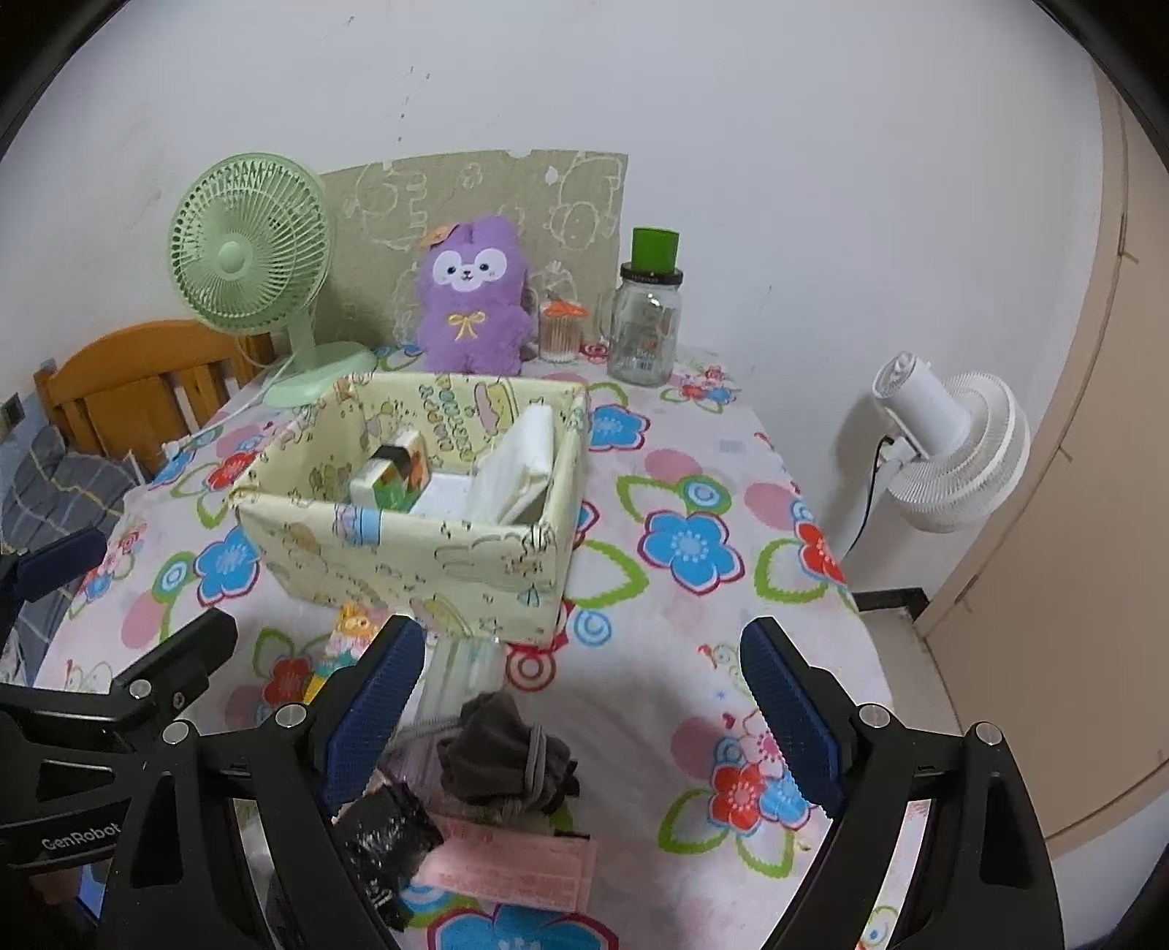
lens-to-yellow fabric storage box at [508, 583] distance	21.3 cm.
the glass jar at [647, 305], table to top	12.5 cm.
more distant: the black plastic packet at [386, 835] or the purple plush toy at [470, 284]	The purple plush toy.
